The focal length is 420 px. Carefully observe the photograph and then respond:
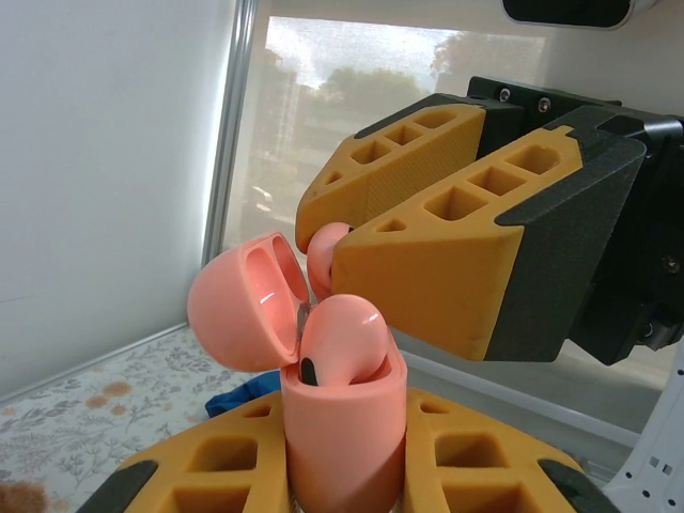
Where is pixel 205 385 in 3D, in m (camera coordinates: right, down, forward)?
(-0.226, 0.221, 0.721)

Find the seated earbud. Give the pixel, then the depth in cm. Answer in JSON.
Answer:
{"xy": [344, 333], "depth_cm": 6.7}

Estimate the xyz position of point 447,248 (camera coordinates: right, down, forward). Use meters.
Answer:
(0.022, -0.002, 0.084)

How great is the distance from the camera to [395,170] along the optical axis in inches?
4.53

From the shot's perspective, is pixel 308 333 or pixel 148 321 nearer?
pixel 308 333

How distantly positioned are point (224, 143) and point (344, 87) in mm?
273

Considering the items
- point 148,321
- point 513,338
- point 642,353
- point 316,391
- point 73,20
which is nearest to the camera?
point 316,391

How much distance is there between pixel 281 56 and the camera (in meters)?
0.849

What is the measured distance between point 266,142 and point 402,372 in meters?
0.879

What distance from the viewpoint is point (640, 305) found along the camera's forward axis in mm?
113

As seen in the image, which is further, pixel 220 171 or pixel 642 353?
pixel 220 171

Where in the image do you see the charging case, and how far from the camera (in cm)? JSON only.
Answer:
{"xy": [342, 428], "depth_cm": 6.2}

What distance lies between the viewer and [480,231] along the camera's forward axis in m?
0.081

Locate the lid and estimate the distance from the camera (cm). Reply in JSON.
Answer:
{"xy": [247, 305], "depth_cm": 6.5}

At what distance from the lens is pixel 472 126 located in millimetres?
122

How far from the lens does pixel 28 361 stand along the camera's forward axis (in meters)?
0.651

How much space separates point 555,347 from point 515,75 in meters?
0.733

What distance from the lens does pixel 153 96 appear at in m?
0.720

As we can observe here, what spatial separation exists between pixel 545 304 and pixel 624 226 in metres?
0.039

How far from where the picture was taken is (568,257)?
0.295 ft
